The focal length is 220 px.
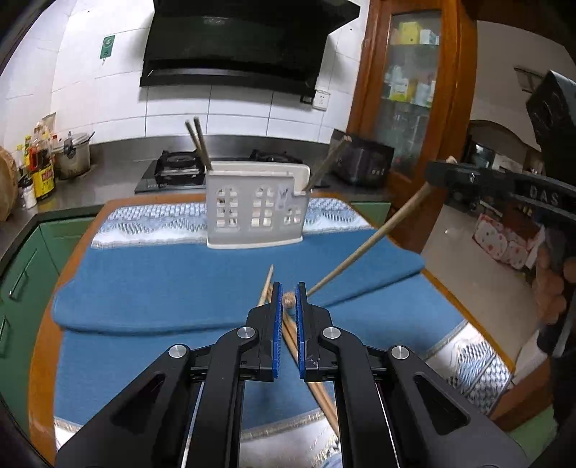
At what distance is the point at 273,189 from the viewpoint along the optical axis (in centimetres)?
36.4

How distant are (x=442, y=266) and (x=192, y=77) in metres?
2.77

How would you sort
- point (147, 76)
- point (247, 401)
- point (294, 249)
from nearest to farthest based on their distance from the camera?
point (247, 401), point (294, 249), point (147, 76)

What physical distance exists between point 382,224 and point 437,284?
0.68 m

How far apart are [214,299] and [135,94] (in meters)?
1.08

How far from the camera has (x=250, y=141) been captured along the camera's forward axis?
1089 millimetres

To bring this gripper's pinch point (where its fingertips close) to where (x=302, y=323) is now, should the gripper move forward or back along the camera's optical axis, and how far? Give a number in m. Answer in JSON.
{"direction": "back", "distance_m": 0.043}

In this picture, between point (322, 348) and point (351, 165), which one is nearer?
point (322, 348)

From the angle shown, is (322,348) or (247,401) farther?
(247,401)

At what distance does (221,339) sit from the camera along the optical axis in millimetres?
74

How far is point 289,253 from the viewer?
412 millimetres

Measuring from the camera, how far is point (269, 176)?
0.35 metres

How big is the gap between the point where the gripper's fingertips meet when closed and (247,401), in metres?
0.16

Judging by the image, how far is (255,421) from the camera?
16.3cm

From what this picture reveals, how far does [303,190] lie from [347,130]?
3.628 ft

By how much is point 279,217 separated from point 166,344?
0.28 metres

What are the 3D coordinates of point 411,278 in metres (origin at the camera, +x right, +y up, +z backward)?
(0.253, -0.096, -0.408)

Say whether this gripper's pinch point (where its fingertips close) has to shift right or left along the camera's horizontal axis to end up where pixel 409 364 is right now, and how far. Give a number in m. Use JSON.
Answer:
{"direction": "right", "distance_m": 0.041}

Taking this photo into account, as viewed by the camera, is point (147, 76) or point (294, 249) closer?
point (294, 249)

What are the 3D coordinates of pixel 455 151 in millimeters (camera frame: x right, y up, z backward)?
(801, 393, -805)

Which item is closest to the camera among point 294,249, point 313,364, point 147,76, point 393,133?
point 313,364

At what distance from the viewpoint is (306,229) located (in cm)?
49.9

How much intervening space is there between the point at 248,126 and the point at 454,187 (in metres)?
1.13

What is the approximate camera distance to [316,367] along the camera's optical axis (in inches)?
2.61

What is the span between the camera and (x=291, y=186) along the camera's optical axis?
0.37m

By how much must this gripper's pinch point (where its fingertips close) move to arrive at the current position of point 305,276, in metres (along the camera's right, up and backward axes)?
(0.026, -0.038, -0.234)

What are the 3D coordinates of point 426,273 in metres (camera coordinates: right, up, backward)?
(0.314, -0.094, -0.439)
